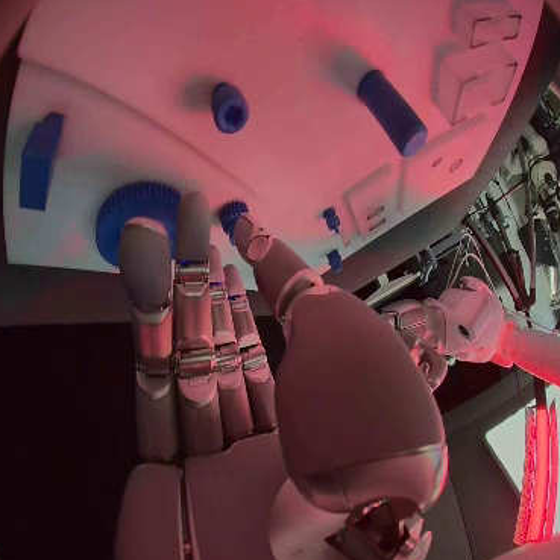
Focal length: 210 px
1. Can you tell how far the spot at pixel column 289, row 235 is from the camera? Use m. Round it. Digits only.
0.21
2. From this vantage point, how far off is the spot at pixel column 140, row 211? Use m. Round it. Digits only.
0.10
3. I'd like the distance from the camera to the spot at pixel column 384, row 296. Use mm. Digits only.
1480
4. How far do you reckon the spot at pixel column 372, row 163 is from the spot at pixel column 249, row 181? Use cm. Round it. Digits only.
11
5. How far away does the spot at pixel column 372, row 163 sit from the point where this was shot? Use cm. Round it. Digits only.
16
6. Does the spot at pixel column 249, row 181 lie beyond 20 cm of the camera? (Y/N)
N.
